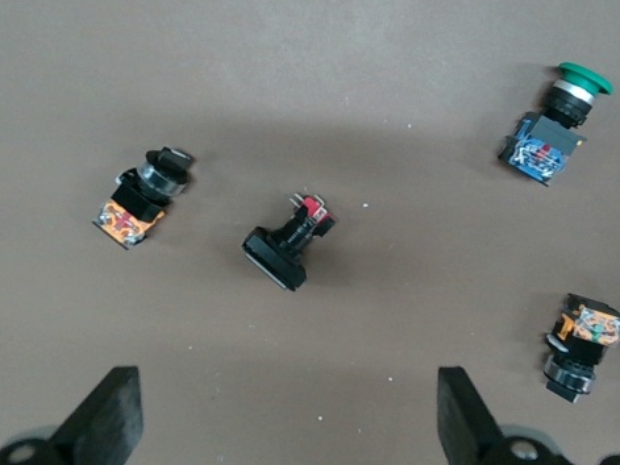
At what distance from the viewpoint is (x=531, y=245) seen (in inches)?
15.02

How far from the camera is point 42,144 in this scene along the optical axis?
0.379m

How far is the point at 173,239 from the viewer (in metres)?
0.394

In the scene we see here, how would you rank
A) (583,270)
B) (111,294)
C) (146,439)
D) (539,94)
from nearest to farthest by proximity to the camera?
1. (539,94)
2. (583,270)
3. (111,294)
4. (146,439)

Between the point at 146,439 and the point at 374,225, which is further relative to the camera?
the point at 146,439

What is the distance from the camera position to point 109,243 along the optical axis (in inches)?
15.68

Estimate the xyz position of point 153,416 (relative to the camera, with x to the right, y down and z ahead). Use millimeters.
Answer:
(-132, 155, 439)

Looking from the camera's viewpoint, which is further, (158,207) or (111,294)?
(111,294)

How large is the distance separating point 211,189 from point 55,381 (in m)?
0.215

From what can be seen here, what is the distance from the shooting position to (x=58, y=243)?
0.400 metres

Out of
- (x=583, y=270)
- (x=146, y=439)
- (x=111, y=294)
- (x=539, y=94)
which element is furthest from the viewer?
(x=146, y=439)

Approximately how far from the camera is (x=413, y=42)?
1.135 ft

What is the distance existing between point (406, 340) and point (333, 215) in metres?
0.117

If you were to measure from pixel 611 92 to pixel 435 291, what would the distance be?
0.185m

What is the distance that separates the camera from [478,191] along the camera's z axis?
372 millimetres

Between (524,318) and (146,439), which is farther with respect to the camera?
(146,439)

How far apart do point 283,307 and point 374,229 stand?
9.4 centimetres

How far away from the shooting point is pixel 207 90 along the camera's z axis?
1.188ft

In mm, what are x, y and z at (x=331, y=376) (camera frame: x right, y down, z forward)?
(17, 116, 420)

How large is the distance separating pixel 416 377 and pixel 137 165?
0.274m

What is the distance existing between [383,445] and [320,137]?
0.860ft

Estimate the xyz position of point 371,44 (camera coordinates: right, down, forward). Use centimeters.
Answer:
(4.3, -13.2, 34.8)

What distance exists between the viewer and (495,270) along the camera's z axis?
388 mm
